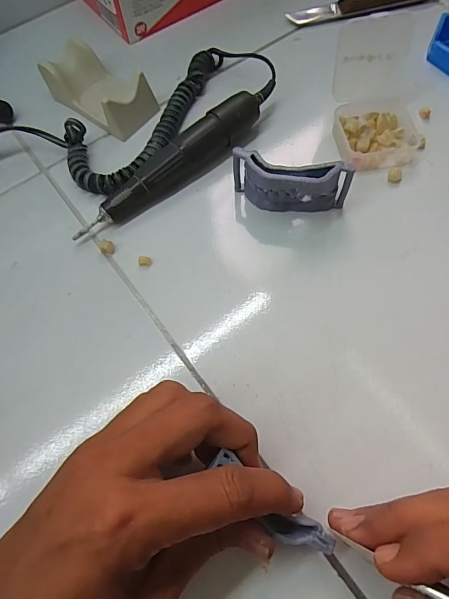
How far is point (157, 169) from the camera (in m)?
0.283
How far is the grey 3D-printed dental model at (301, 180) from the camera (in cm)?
27.4
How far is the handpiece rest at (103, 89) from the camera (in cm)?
33.1
